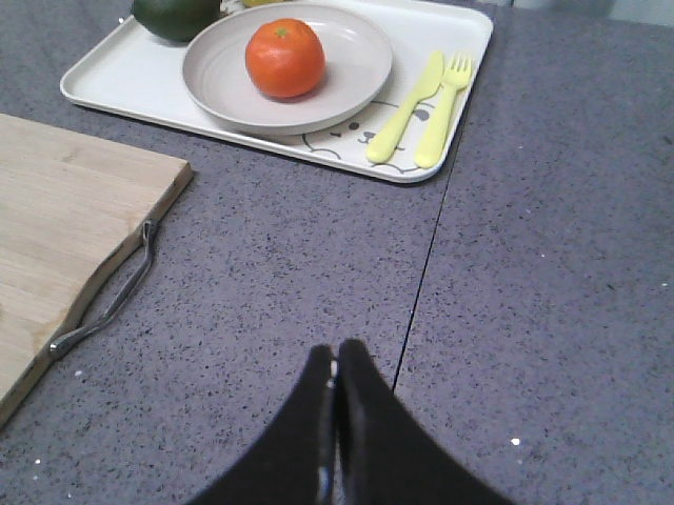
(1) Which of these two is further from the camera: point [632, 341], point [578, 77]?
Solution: Point [578, 77].
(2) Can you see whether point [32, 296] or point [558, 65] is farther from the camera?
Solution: Point [558, 65].
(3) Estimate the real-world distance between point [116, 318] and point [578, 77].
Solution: 0.464 metres.
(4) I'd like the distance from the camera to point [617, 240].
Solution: 0.382 metres.
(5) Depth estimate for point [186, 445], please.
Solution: 0.301 metres.
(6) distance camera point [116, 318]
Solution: 0.354 metres.
